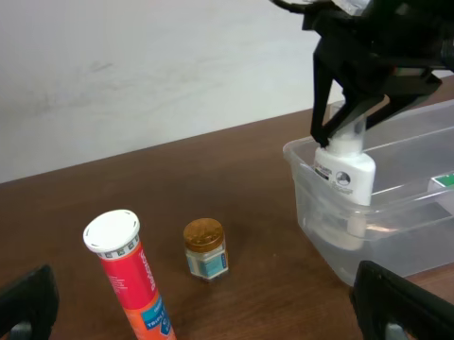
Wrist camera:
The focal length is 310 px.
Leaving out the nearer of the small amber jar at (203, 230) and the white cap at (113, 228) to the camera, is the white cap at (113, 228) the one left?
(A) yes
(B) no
(B)
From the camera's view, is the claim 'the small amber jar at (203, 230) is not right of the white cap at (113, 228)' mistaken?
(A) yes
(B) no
(A)
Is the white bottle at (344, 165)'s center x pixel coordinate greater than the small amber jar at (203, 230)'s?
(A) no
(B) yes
(B)
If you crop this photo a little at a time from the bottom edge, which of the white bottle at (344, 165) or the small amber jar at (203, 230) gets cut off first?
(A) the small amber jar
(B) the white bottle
(A)
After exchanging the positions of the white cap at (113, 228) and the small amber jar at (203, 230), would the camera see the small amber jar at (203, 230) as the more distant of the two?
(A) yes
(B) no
(B)
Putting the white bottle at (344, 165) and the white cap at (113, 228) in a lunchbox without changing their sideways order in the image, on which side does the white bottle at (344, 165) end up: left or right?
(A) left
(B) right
(B)
